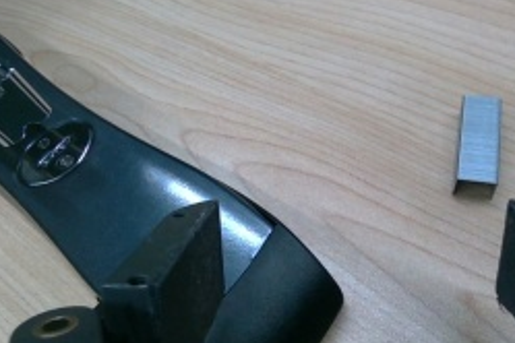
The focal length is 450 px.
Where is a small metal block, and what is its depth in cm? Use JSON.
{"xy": [480, 108], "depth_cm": 15.0}
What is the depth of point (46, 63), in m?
0.20
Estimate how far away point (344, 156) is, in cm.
15.9
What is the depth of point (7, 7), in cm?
22.9
